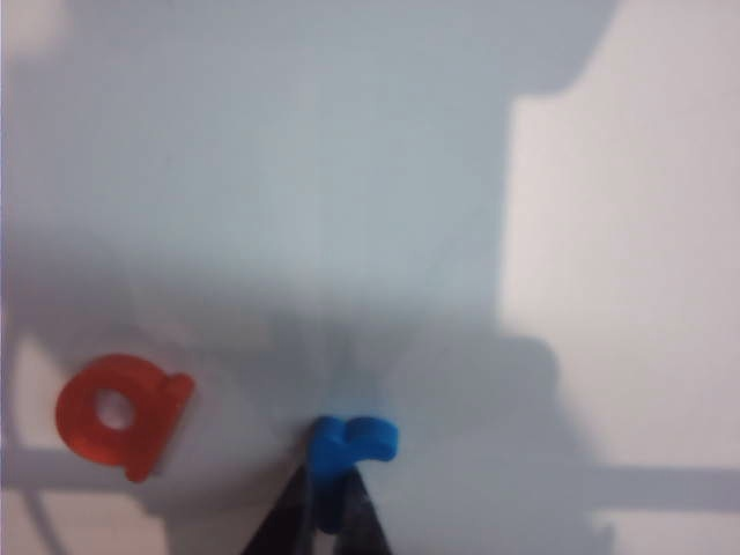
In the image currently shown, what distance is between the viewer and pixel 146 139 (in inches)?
3.43

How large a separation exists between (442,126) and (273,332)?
0.155ft

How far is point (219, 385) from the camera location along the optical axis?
3.98 inches

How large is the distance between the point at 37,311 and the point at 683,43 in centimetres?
11.8

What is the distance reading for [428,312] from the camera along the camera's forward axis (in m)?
0.095

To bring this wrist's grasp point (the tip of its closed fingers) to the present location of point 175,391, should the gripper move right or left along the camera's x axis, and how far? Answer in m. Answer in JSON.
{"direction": "left", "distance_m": 0.029}

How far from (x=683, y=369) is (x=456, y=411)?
0.042m

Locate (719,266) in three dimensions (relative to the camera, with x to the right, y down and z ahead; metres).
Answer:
(0.058, -0.002, 0.090)

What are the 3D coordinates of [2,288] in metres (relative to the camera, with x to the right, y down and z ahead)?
(-0.068, 0.002, 0.096)

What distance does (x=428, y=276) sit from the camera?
0.304ft

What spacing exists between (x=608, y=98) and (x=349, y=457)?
76mm

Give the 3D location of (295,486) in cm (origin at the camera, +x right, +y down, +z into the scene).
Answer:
(-1.4, 3.5, 8.8)

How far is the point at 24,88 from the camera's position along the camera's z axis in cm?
8.5

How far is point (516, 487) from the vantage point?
0.106 m

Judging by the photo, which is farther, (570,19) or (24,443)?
(24,443)

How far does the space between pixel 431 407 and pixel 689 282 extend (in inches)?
1.99

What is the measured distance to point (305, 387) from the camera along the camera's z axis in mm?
101

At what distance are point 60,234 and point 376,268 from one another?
5.6cm

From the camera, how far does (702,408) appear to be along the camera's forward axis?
3.88 inches

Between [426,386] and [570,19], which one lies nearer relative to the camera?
[570,19]

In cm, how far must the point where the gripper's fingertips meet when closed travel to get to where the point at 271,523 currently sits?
1.7

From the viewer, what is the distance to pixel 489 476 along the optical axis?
10.5cm

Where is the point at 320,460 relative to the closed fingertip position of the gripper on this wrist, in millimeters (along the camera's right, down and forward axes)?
(-1, -3, 2)

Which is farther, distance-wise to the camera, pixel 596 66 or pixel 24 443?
pixel 24 443
